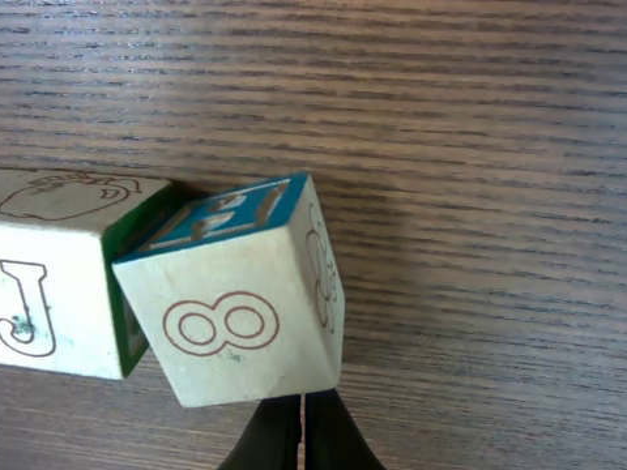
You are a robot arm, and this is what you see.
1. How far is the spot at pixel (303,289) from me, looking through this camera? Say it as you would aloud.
Seven centimetres.
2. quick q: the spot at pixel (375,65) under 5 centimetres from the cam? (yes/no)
No.
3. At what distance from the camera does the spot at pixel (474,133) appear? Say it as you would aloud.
Eight centimetres.
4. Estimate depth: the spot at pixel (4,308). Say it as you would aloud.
Seven centimetres.
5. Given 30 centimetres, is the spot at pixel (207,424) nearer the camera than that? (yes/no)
Yes.
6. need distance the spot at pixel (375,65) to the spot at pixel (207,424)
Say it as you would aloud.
Ten centimetres.
